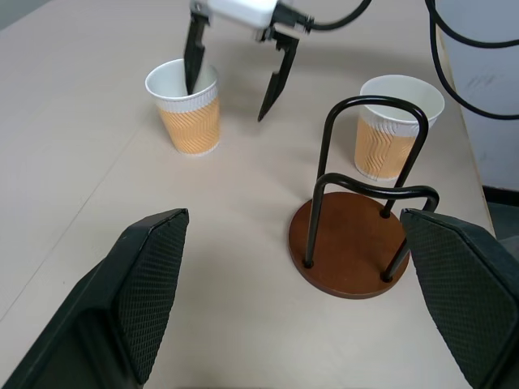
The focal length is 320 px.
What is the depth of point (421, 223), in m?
0.093
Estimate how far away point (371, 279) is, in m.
0.257
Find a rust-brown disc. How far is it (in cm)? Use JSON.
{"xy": [358, 243], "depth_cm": 28.0}
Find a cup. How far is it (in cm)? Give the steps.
Position in the image: (190, 117)
Opposite edges: (172, 61), (214, 149)
Size in pixels = √((214 - 172)² + (149 - 61)²) = 98 px
Physical size ≈ 10.3 cm
Depth = focal length × physical size / size in pixels = 320 × 10.3 / 98 = 33.6 cm
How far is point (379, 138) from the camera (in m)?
0.292
